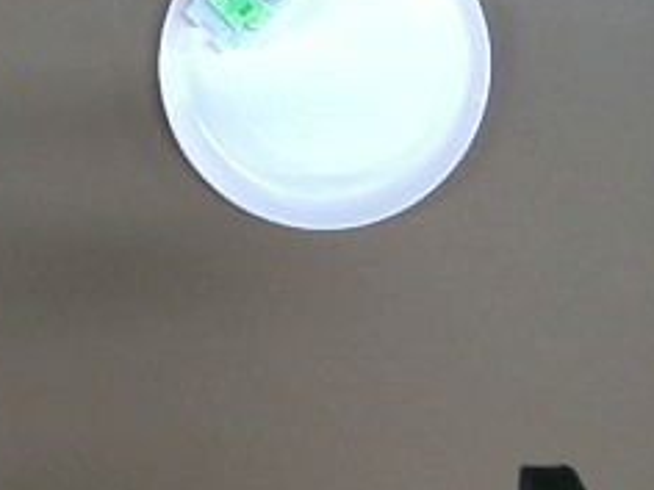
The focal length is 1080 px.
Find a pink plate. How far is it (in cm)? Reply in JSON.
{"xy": [353, 109], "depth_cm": 61.4}
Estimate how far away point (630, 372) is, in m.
0.63
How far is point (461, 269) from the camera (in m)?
0.63
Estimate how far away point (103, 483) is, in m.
0.65
